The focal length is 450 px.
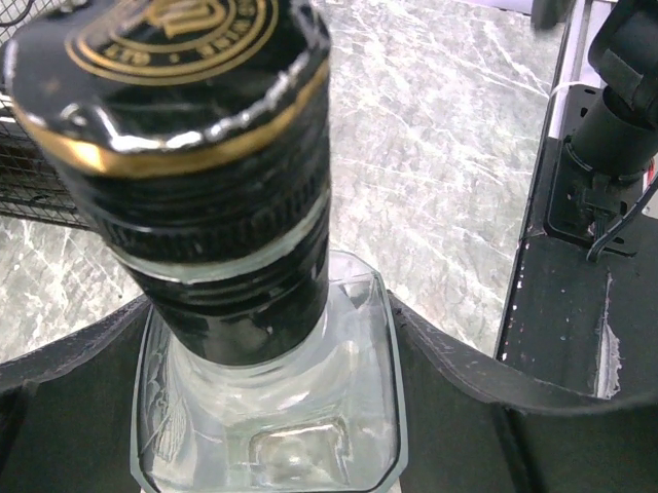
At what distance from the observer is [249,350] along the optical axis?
89 mm

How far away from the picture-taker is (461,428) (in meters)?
0.082

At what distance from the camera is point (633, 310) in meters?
0.336

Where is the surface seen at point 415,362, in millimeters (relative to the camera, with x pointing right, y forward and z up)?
(21, 109, -28)

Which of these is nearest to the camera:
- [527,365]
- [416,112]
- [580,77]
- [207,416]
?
[207,416]

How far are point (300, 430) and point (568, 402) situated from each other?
0.198 ft

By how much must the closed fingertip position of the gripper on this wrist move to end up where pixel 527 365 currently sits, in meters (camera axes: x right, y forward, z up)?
(0.153, 0.165, -0.063)

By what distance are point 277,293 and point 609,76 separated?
358 millimetres

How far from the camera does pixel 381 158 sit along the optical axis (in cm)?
41.5

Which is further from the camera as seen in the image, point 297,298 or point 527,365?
point 527,365

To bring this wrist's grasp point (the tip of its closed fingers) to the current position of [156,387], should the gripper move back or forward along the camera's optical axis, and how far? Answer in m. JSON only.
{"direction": "back", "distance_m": 0.039}

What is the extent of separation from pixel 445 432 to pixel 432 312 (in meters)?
0.248

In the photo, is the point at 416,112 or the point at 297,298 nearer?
the point at 297,298

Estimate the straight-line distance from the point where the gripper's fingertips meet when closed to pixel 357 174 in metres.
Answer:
0.272

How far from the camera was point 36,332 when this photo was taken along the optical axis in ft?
1.006

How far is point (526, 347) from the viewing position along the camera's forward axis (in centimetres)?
32.0

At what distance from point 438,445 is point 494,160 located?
0.370 metres

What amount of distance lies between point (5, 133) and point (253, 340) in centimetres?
33.7

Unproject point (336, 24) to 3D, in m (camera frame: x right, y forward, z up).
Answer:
(0.009, 0.534, 0.267)

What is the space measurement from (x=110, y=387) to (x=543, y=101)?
0.493 meters

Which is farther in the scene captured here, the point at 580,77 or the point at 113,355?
the point at 580,77

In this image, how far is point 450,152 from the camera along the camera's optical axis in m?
0.423

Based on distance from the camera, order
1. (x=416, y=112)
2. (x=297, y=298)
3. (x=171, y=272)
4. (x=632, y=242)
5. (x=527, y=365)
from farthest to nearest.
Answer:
(x=416, y=112) → (x=632, y=242) → (x=527, y=365) → (x=297, y=298) → (x=171, y=272)

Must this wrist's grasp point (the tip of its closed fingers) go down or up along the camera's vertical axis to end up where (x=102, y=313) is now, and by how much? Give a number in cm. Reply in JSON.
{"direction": "down", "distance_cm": 3.2}

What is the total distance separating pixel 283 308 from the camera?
80 millimetres

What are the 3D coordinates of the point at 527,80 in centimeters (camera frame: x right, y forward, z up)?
(21.1, 48.7, 17.7)

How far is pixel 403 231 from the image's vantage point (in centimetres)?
37.1
